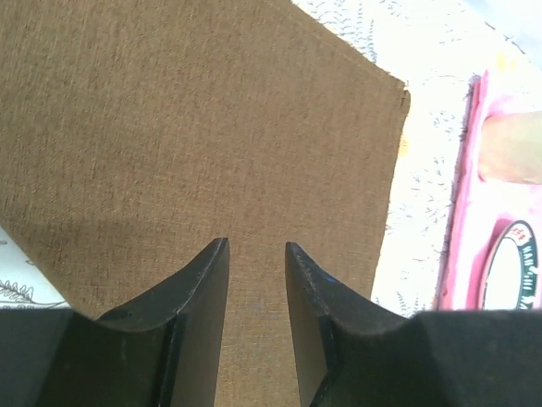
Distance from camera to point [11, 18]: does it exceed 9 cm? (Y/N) Y
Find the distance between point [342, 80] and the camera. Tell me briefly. 29.8 cm, roughly.
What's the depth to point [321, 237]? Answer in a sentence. It's roughly 29.7 cm from the lens.
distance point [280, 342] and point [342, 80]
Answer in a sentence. They're about 21.4 cm apart.
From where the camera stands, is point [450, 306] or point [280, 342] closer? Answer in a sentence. That would be point [280, 342].
